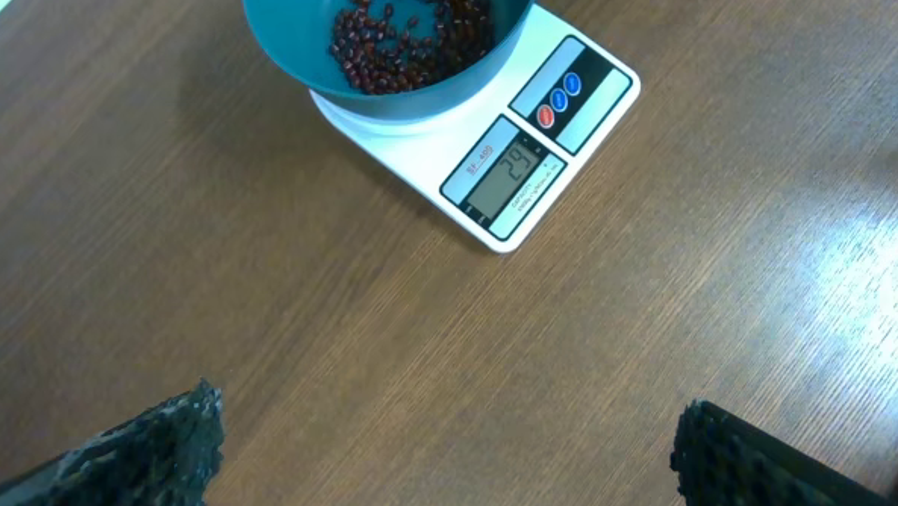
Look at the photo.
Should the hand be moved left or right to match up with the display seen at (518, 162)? right
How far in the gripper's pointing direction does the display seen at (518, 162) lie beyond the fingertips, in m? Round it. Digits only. 0.24
